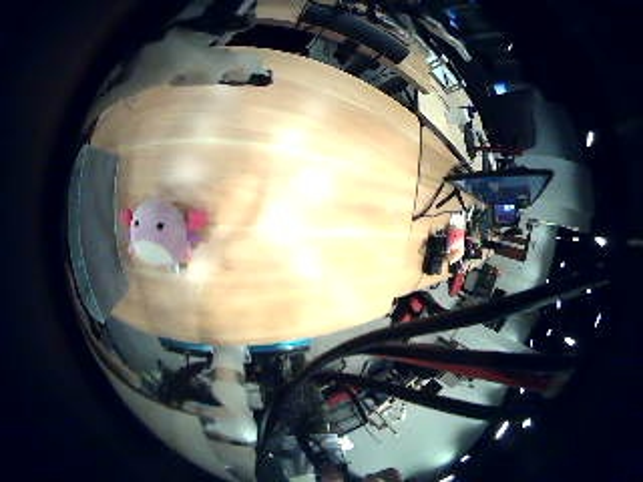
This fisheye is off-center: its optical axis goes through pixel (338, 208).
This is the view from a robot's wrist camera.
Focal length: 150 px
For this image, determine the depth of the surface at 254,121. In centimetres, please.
roughly 23.7 centimetres
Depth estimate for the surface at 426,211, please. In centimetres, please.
roughly 54.4 centimetres
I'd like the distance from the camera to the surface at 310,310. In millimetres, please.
roughly 358 millimetres
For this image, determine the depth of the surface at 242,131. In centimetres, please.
roughly 23.1 centimetres
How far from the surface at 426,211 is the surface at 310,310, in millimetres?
roughly 544 millimetres
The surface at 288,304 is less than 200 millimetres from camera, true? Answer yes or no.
no
